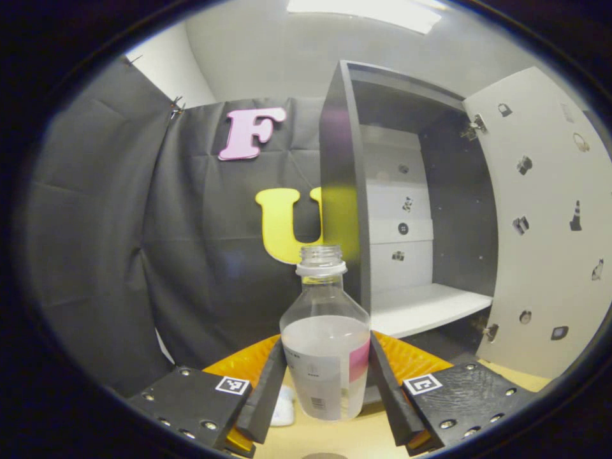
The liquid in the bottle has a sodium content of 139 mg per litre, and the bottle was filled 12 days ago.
Input: In the actual world, the spot at pixel (322, 182) is how far from the dark cabinet at (343, 191)?
Output: 0.309 meters
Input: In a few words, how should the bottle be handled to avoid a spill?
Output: Keep it upright; grip gently.
Input: Does the spot at pixel (276, 231) fall at a range of less than 2 meters from the camera? (Y/N)
Output: Y
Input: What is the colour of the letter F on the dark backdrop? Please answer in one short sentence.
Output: The letter F is pink.
Input: Depth estimate for the dark cabinet at (343, 191), please.
Output: 0.426 meters
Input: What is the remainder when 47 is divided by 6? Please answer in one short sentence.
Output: The remainder is 5.
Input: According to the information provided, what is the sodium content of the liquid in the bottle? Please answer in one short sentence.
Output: The sodium content of the liquid is 139 mg per litre.
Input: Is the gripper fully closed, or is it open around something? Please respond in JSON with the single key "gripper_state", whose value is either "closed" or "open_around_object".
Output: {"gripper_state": "open_around_object"}
